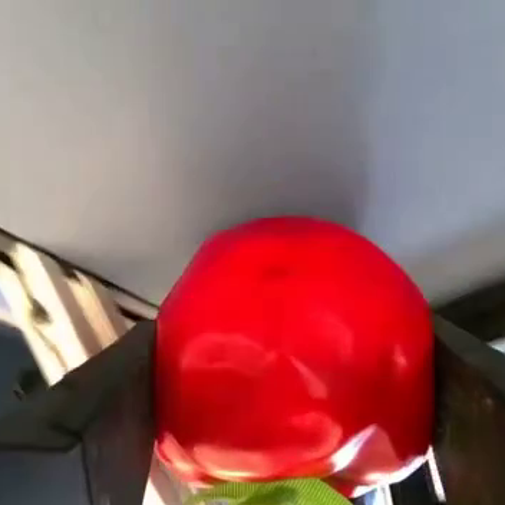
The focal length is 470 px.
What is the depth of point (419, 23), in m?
0.079
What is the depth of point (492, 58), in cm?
8.4
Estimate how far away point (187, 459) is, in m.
0.086
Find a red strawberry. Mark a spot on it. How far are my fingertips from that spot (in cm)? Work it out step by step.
Where the fingertips would meet: pixel (284, 337), depth ~ 10.9 cm
Red strawberry: pixel (291, 352), depth ~ 8.0 cm
Forward = object depth - fingertip depth = 8.0 - 10.9 = -2.9 cm
Right of the fingertips ~ -0.2 cm
Down from the fingertips ~ -0.2 cm
Straight-line distance = sqrt(forward**2 + right**2 + down**2) = sqrt((-2.9)**2 + (-0.2)**2 + (-0.2)**2) = 2.9 cm
